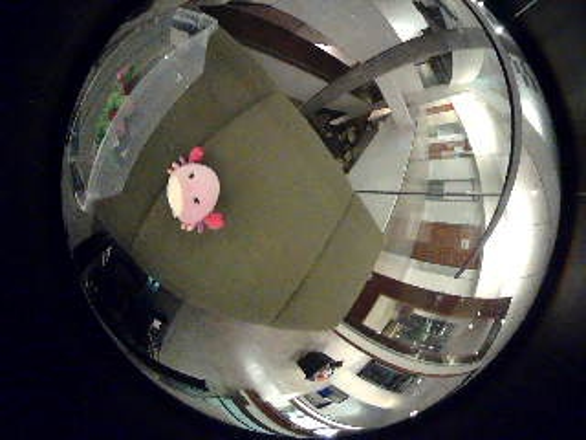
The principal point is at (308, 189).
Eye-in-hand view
Is the spot at <347, 63> or is the spot at <196, 235> the farther one from the camera?
spot at <347, 63>
Is the spot at <396, 121> or is the spot at <328, 178> the farther one from the camera?
spot at <396, 121>
Is the spot at <407, 239> or is the spot at <277, 68> the farther one from the camera?
spot at <277, 68>
How far is the spot at <282, 79> from me, looking through this camera (m)? Leave out the unit.
3.71
